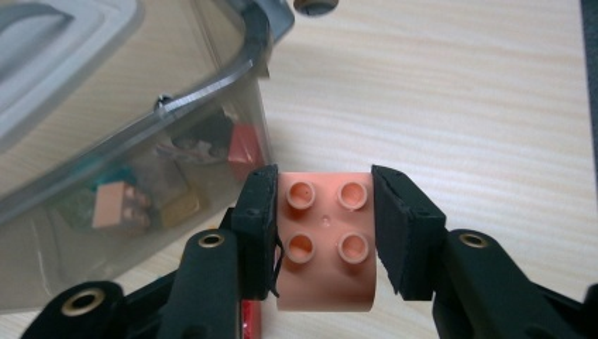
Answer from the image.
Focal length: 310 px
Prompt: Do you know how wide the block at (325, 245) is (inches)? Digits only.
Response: 1

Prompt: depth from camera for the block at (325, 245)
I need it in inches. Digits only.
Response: 4

